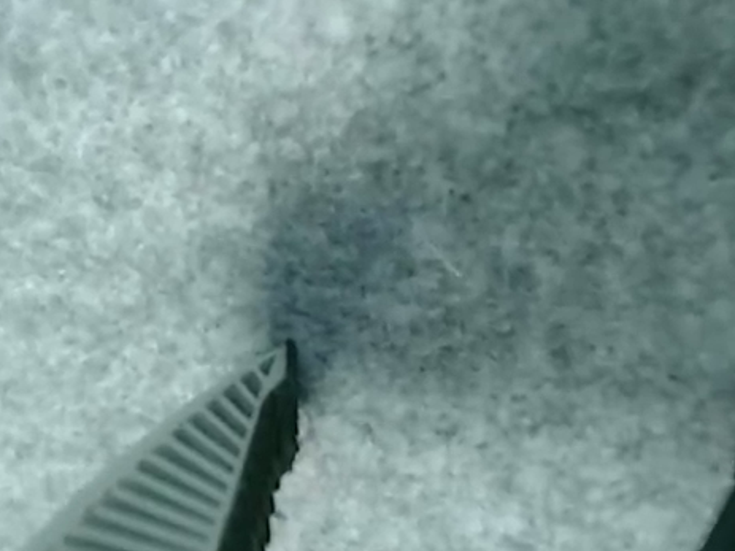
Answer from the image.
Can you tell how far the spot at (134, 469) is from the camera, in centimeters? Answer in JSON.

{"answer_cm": 9.2}

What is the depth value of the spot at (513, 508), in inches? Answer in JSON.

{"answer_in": 5.5}

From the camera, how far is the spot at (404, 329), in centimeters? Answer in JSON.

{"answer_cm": 12.7}

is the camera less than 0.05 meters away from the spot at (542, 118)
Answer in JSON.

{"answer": false}

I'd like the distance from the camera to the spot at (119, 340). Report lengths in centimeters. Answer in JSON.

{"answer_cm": 13.4}

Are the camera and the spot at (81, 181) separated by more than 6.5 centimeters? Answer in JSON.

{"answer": true}

